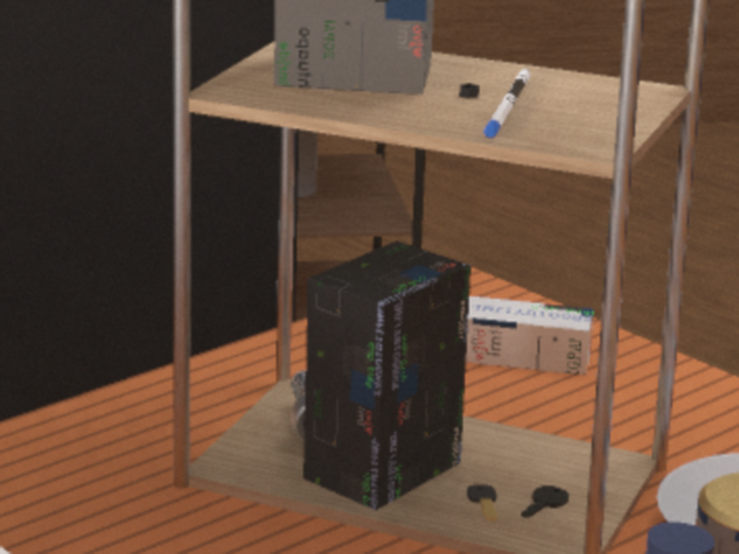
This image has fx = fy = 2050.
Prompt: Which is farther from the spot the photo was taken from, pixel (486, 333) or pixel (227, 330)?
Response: Pixel (227, 330)

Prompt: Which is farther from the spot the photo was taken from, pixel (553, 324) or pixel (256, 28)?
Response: Pixel (256, 28)

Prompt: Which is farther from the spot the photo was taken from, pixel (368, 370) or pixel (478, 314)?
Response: Pixel (478, 314)

